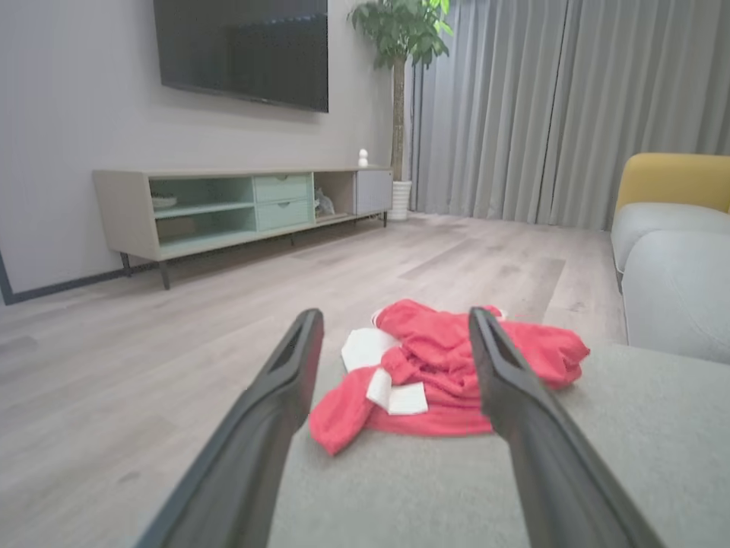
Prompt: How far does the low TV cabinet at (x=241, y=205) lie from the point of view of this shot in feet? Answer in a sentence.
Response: In camera coordinates, the low TV cabinet at (x=241, y=205) has a depth of 6.4 feet.

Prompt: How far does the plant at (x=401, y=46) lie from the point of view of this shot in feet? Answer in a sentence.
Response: In camera coordinates, the plant at (x=401, y=46) has a depth of 10.1 feet.

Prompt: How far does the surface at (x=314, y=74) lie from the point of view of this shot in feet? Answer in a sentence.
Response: In camera coordinates, the surface at (x=314, y=74) has a depth of 8.3 feet.

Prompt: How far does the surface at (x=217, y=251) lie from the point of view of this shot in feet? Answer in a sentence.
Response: In camera coordinates, the surface at (x=217, y=251) has a depth of 7.6 feet.

